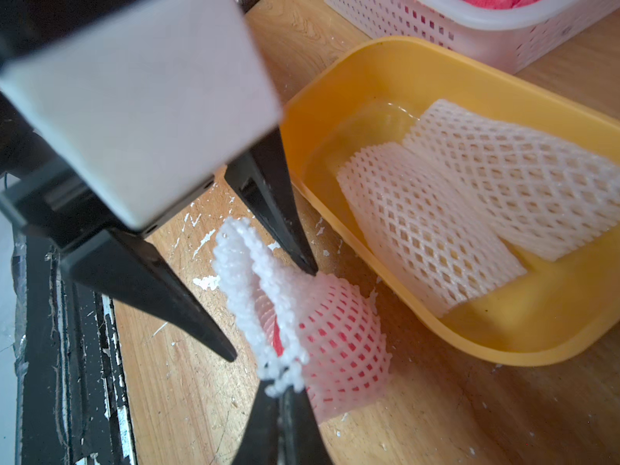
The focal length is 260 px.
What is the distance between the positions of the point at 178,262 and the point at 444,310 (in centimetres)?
25.0

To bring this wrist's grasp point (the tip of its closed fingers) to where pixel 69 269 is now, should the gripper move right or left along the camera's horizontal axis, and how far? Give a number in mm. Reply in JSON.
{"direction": "left", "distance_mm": 73}

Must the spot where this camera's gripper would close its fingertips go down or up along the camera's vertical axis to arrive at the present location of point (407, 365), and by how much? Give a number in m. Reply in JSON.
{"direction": "down", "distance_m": 0.043}

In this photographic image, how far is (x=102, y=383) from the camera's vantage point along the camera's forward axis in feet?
0.793

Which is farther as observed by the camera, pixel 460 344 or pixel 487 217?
pixel 487 217

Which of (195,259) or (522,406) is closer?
(522,406)

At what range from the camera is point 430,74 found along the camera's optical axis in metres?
0.244

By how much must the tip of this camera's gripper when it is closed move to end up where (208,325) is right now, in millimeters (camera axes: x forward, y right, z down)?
(25, -39, -7)

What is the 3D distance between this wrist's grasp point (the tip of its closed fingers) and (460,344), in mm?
102

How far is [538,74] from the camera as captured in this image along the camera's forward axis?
27.8 cm

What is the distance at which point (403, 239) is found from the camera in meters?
0.195

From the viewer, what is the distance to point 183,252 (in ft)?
0.913

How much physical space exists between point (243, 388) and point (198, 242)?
0.145 m

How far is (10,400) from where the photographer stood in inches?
9.78

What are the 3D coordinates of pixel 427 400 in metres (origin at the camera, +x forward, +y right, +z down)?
(0.195, 0.081, 0.109)

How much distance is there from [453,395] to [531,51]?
277 millimetres

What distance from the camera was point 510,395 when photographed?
0.622 ft

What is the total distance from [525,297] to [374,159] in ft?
0.467

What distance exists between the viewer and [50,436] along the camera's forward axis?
0.748 feet

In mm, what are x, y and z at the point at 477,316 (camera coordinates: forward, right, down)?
(207, 121, 57)

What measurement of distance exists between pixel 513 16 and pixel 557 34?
0.421 feet

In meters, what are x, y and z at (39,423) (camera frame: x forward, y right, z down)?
(0.235, -0.271, 0.178)

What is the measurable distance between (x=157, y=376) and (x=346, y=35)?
444 mm

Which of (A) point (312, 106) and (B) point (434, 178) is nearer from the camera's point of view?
(B) point (434, 178)

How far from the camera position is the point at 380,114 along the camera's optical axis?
293 mm

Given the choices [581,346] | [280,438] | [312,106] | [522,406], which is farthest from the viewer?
[312,106]

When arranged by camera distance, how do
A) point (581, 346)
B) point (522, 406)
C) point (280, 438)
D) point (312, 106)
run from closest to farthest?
point (280, 438), point (581, 346), point (522, 406), point (312, 106)
